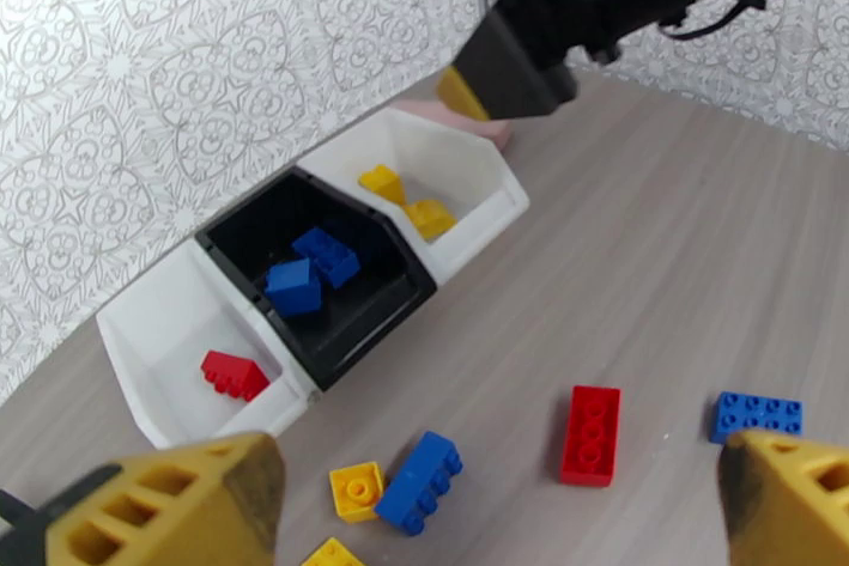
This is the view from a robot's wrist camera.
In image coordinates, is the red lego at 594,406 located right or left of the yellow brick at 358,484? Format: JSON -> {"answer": "right"}
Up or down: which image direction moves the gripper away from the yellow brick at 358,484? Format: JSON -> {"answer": "up"}
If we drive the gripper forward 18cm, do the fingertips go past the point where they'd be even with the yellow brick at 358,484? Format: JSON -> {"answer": true}
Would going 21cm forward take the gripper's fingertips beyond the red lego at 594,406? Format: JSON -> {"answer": true}
